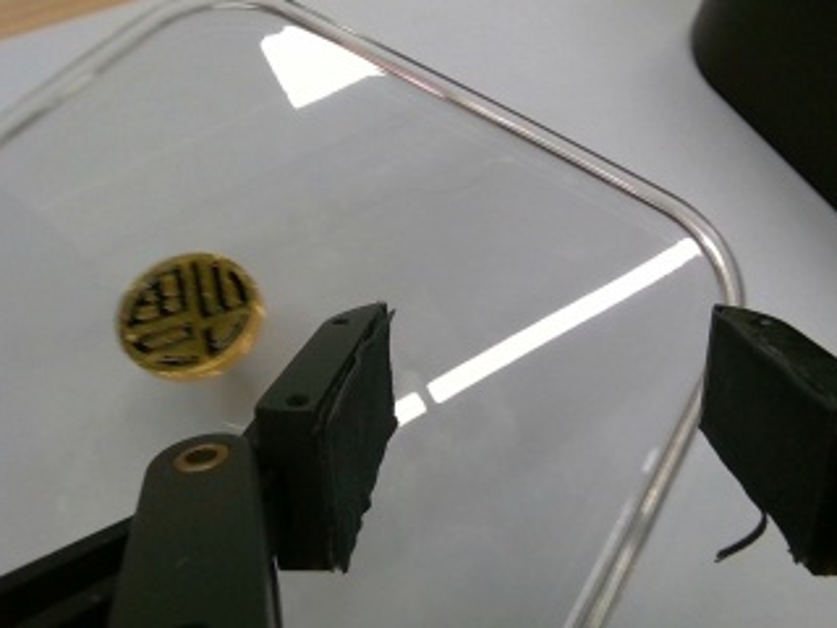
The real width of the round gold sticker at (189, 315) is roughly 3.2 cm.
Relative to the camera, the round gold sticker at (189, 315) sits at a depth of 13.5 cm.
